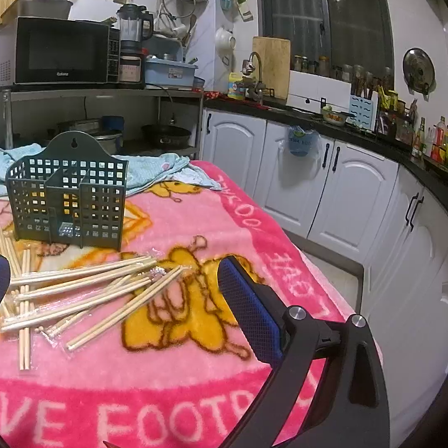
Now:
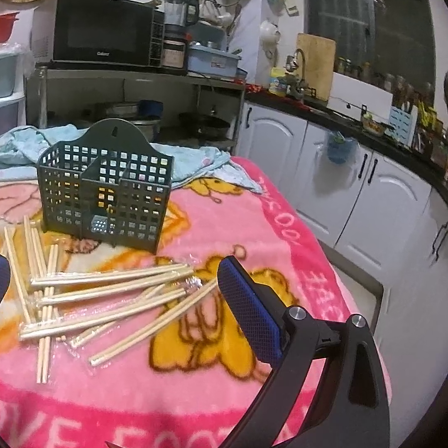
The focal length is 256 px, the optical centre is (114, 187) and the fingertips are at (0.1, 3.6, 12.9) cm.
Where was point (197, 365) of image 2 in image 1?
[168, 343]
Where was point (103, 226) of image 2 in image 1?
[70, 231]
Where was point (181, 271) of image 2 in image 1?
[145, 262]
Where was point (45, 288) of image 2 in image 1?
[21, 286]
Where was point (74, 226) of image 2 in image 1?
[43, 232]
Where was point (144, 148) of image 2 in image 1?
[101, 156]
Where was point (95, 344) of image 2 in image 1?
[71, 332]
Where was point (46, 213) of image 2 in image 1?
[17, 223]
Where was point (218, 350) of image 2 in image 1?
[187, 328]
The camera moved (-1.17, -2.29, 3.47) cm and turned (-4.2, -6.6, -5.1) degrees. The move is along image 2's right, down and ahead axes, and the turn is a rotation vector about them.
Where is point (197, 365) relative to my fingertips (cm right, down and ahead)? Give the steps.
In image 1: (168, 343)
Lens distortion: too large to triangulate
Depth by eye ≈ 19.4 cm
Right of the camera ≈ 8.0 cm
Down from the camera ≈ 17.3 cm
From the fingertips = (right, down, depth) - fingertips = (8.0, 17.3, 19.4) - (0.1, 3.6, 12.9) = (7.9, 13.7, 6.5) cm
Between the fingers? no
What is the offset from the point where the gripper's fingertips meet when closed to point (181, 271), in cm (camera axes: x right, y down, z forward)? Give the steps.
In image 1: (145, 262)
Lens distortion: too large to triangulate
Depth by eye ≈ 30.5 cm
Right of the camera ≈ 8.5 cm
Down from the camera ≈ 10.6 cm
From the fingertips = (right, down, depth) - fingertips = (8.5, 10.6, 30.5) - (0.1, 3.6, 12.9) = (8.4, 7.0, 17.6) cm
Between the fingers? no
